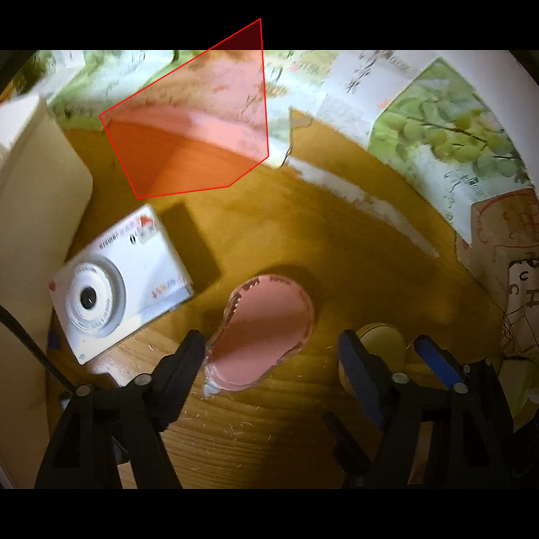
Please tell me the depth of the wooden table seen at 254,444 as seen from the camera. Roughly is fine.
0.12 meters
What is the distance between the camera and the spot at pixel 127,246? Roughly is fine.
0.10 meters
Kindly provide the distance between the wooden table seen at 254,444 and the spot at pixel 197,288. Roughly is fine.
0.11 meters
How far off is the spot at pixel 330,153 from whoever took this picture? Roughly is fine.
0.15 meters
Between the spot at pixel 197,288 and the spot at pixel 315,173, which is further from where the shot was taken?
The spot at pixel 315,173
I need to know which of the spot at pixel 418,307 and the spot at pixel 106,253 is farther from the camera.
The spot at pixel 418,307
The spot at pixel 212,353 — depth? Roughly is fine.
0.11 meters
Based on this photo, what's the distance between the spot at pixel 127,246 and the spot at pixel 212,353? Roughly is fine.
0.07 meters
